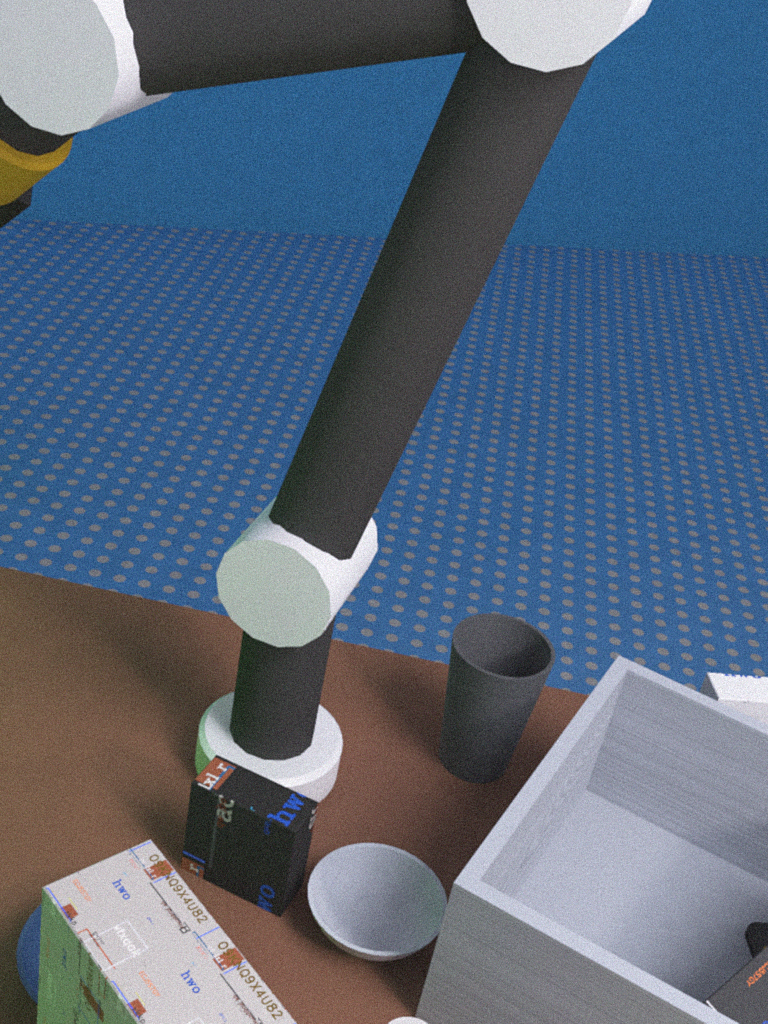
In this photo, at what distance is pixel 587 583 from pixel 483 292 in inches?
62.39

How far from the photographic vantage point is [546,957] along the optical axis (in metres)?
0.695

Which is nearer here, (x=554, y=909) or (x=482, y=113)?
(x=482, y=113)

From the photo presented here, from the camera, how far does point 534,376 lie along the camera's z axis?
12.047ft

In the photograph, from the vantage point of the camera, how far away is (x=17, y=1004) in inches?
28.92

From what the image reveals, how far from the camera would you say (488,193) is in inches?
25.56

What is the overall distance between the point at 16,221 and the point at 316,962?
3577mm

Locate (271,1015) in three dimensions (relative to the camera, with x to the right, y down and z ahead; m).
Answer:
(-0.047, 0.208, 0.532)

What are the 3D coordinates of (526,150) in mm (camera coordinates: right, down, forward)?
(71, -180, 639)

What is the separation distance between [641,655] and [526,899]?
5.976 ft

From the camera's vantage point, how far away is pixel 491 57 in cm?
61.7

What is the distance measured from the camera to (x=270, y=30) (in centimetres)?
62.5

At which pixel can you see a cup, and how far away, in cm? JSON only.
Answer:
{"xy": [488, 698], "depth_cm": 89.6}

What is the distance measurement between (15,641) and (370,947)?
378 mm

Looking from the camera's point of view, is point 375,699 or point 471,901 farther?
point 375,699

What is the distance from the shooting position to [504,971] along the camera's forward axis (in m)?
0.716

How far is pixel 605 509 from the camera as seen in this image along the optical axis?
3104 mm
